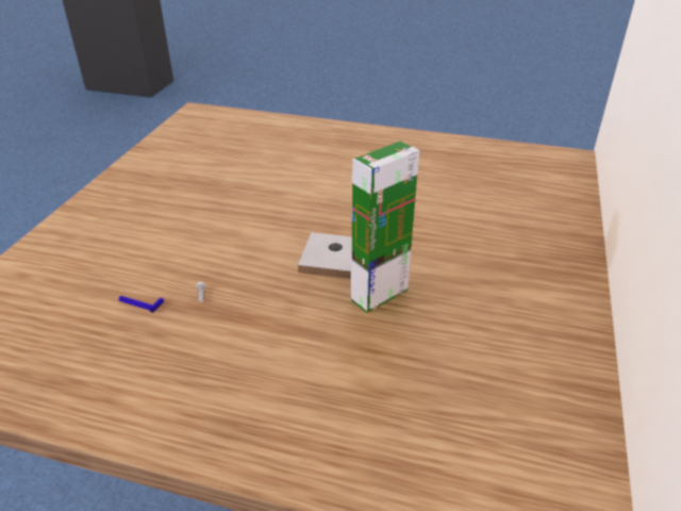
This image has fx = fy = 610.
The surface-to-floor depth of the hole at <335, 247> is 10 mm.
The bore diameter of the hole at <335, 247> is 18 mm.
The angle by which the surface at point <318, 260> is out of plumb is 90°.
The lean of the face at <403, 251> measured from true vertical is 0°.
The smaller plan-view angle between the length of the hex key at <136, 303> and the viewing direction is 68°.
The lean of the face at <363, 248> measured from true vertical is 0°.
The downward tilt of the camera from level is 37°.
